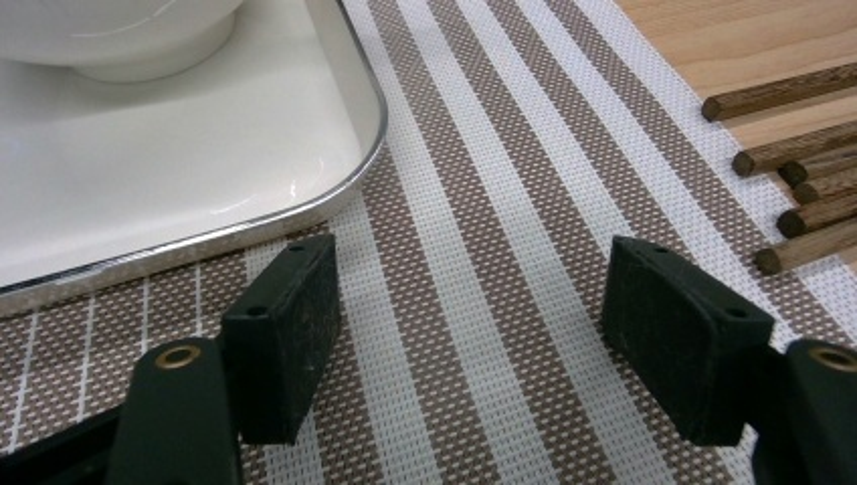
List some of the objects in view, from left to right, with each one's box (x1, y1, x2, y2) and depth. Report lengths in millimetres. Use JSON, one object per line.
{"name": "white bowl", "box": [0, 0, 243, 83], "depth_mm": 109}
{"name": "striped placemat", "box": [0, 0, 857, 483], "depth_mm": 137}
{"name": "white tray", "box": [0, 0, 386, 315], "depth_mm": 123}
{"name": "brown wooden stick", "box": [701, 63, 857, 121], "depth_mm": 137}
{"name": "brown wooden stick", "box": [732, 121, 857, 176], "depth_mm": 124}
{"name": "brown wooden stick", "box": [754, 218, 857, 275], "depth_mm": 108}
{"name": "brown wooden stick", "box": [776, 194, 857, 238], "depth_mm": 114}
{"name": "brown wooden stick", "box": [778, 156, 857, 188], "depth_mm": 125}

